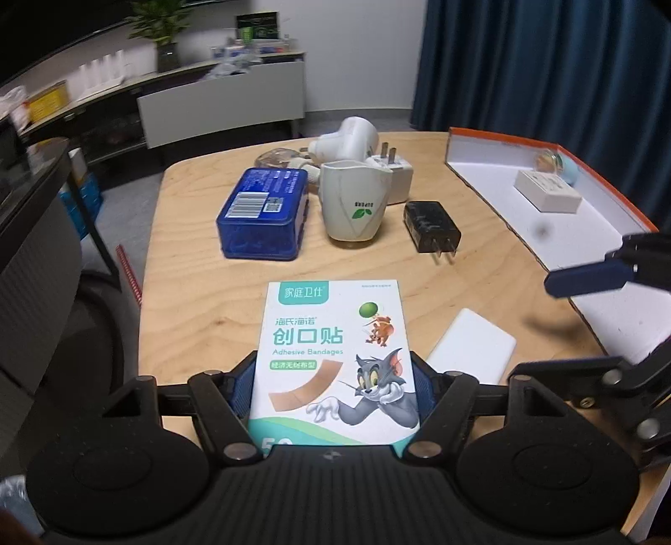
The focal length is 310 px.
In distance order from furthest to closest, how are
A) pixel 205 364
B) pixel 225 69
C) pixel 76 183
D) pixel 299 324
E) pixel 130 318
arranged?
pixel 225 69, pixel 130 318, pixel 76 183, pixel 205 364, pixel 299 324

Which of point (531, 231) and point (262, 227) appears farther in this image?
point (531, 231)

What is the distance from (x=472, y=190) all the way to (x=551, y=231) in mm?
97

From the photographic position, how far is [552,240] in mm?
244

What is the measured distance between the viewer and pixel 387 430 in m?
0.100

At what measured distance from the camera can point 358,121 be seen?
0.887ft

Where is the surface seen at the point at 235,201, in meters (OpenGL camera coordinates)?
(-0.071, 0.063, -0.211)

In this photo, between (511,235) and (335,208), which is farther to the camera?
(511,235)

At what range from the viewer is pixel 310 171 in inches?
10.22

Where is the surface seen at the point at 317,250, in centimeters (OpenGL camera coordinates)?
(-1.2, 2.7, -22.7)

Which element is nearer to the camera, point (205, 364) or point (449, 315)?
point (205, 364)

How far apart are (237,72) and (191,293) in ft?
3.210

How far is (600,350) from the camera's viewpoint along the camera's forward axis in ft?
0.525

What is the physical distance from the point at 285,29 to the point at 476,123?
0.961 meters

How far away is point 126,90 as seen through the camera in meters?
0.752

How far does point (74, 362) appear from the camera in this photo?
0.495m

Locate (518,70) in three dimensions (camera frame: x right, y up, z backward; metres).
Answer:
(0.687, 0.810, -0.800)

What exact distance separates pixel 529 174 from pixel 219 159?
36.3cm

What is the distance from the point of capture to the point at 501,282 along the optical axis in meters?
0.205

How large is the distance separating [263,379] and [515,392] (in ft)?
0.278

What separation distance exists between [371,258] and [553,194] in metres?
0.228

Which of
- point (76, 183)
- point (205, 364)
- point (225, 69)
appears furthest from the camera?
point (225, 69)

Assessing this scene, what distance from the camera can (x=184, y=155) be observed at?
3.830 ft
